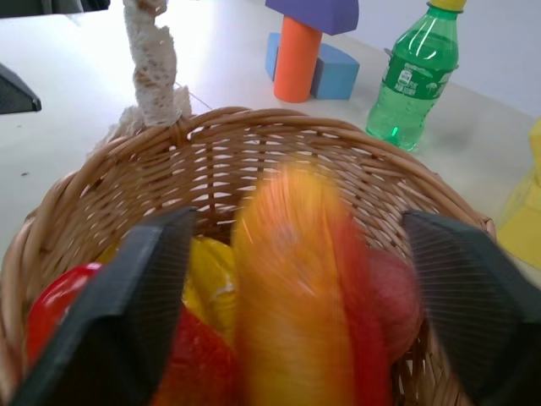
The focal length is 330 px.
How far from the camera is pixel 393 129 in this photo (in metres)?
0.366

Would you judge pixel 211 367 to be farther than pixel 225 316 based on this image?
No

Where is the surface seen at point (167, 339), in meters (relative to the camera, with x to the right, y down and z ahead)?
(-0.022, 0.030, 0.073)

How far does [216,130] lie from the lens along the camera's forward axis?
0.619 feet

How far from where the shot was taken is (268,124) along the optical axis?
0.199 meters

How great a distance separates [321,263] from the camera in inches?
4.32

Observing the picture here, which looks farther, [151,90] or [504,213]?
[504,213]

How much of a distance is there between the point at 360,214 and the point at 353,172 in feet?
0.102

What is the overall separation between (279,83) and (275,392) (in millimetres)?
386

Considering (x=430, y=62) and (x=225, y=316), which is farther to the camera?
(x=430, y=62)

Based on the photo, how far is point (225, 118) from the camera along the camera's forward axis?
0.613ft

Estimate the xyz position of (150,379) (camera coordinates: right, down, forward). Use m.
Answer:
(-0.023, 0.036, 0.067)

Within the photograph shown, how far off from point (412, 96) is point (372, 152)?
0.598 ft

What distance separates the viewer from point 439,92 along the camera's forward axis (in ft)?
1.116

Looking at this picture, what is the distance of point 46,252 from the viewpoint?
0.408ft

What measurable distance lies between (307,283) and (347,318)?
0.016m

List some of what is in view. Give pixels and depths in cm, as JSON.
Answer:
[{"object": "pink-red peach", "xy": [395, 300], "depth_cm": 15.1}]

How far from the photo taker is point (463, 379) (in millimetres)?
72
